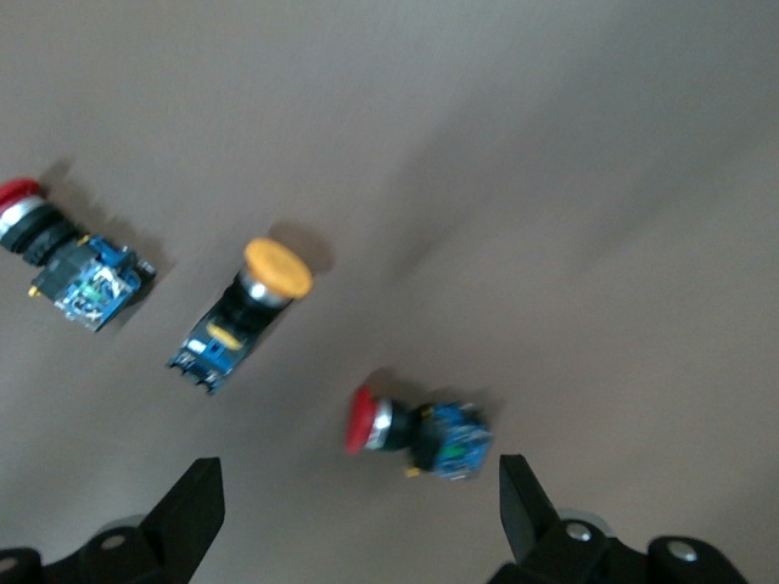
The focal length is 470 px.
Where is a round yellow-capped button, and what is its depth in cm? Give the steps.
Location: (274, 267)
Edges: (247, 245), (309, 292)
Size in the image = √((309 − 247)² + (292 − 245)²) = 78 px
True size ≈ 3.7 cm
Distance from the camera = focal length × true size / size in the image = 470 × 3.7 / 78 = 22.3 cm
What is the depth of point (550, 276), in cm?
26.0
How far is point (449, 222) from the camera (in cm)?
25.0
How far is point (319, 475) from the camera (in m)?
0.304
